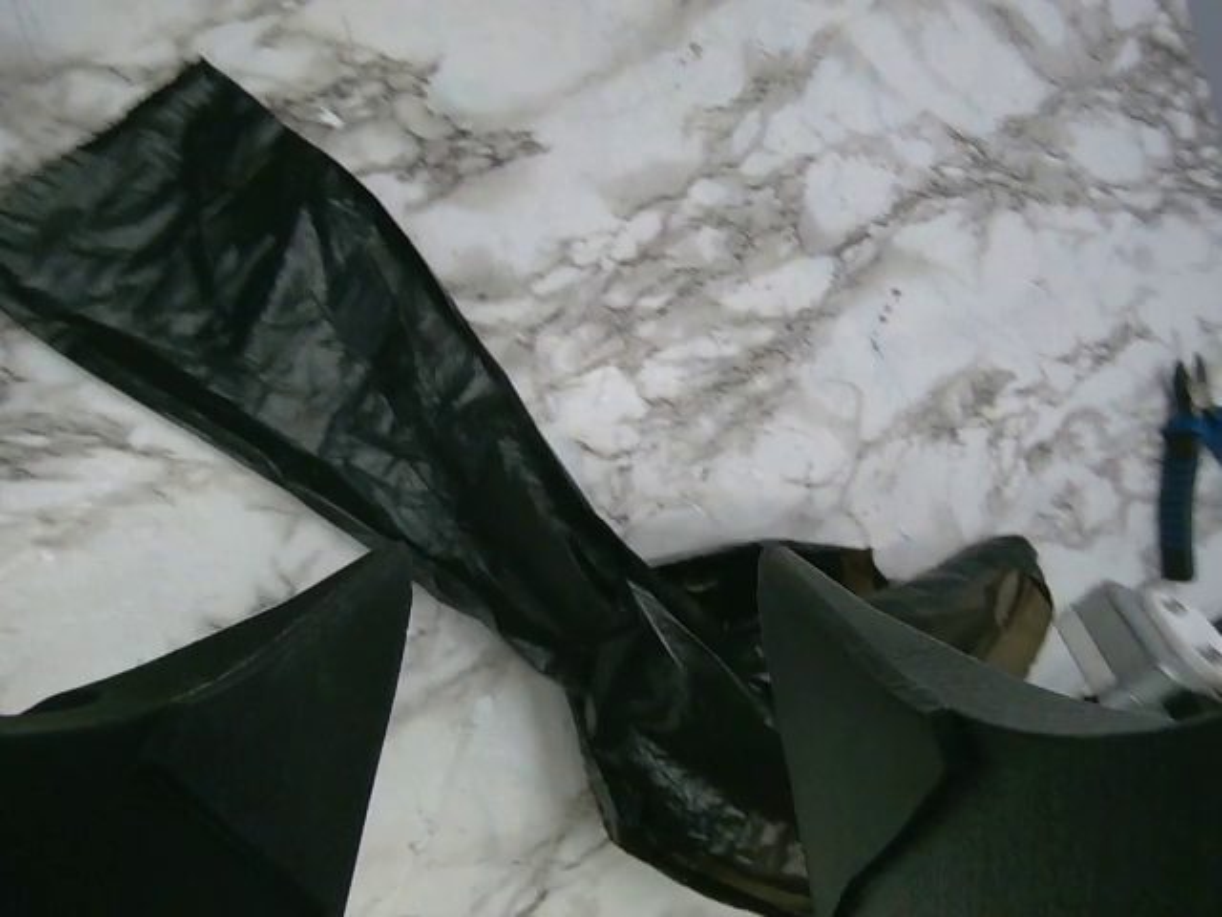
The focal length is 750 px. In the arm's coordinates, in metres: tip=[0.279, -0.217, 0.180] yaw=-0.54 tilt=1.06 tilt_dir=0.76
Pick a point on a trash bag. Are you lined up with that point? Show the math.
Trash bag: pixel (193, 256)
Going straight down, the gripper lands at: (428, 562)
Offset right in the image ≈ -0.086 m
Offset up in the image ≈ 0.110 m
Image right, in the arm's axes = (cos(yaw), sin(yaw)) = (cos(-0.54), sin(-0.54)) = (0.858, -0.514)
Image up, in the arm's axes = (-sin(yaw), cos(yaw)) = (0.514, 0.858)
Move = offset right × image right + offset up × image up = -0.086 × (0.858, -0.514) + 0.110 × (0.514, 0.858) = (-0.017, 0.139) m
New position = tip + move = (0.279, -0.217) + (-0.017, 0.139) = (0.262, -0.078) m
Distance to move = √((-0.017)² + 0.139²) = 0.140 m
Lined up (within 0.02 m)? 0.140 ≥ 0.02, so no
